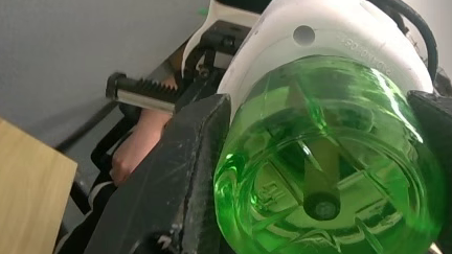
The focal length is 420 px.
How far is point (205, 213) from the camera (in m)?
0.073
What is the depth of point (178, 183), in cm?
6.6
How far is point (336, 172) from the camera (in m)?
0.080
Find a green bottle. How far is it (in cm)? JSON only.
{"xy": [329, 179], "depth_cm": 8.0}
